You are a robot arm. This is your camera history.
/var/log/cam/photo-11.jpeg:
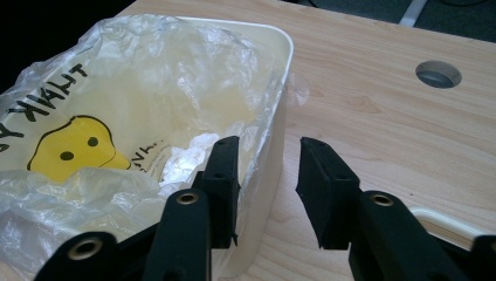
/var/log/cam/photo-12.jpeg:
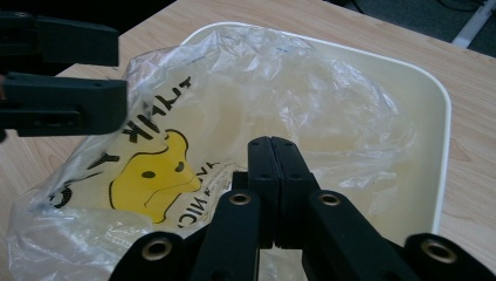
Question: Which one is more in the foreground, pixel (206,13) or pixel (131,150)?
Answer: Pixel (131,150)

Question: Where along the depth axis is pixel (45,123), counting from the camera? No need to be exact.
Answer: Approximately 10 cm

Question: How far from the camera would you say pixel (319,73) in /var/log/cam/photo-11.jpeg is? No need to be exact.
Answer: Approximately 34 cm

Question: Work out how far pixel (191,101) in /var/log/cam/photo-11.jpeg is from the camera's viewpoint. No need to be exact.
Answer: Approximately 20 cm

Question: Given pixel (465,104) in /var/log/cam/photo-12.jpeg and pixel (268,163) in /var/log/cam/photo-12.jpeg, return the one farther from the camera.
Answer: Pixel (465,104) in /var/log/cam/photo-12.jpeg

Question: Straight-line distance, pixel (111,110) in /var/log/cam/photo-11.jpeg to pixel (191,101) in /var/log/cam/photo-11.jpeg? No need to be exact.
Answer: Approximately 6 cm

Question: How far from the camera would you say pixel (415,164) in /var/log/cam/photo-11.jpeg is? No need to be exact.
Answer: Approximately 25 cm

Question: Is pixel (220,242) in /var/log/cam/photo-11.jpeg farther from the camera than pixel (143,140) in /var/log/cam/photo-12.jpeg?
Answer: No

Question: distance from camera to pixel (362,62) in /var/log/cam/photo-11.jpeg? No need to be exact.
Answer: Approximately 34 cm

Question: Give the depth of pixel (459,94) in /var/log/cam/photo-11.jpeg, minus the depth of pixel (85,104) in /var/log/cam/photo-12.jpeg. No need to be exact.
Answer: 20 cm

